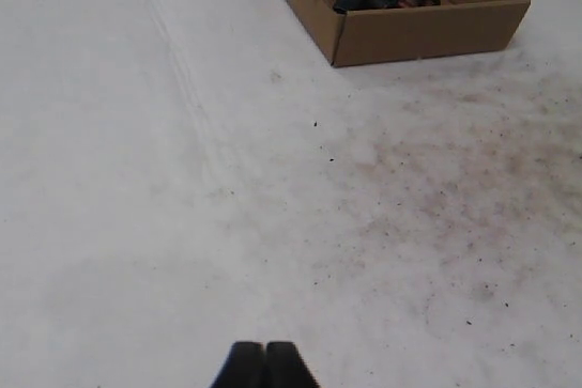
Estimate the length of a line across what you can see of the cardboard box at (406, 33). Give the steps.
Real span ≈ 15.5 cm
Endpoints: (309, 33), (514, 33)
Apparent span = 514 − 309 = 205 px
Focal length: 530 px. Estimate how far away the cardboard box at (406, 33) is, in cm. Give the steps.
Distance from the camera = focal length × real span / apparent span = 530 × 15.5 / 205 = 40.1 cm
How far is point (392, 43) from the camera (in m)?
0.377
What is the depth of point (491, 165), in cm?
32.2
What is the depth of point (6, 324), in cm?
22.1
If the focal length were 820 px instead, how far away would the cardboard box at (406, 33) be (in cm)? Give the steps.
Distance from the camera = focal length × real span / apparent span = 820 × 15.5 / 205 = 62.0 cm
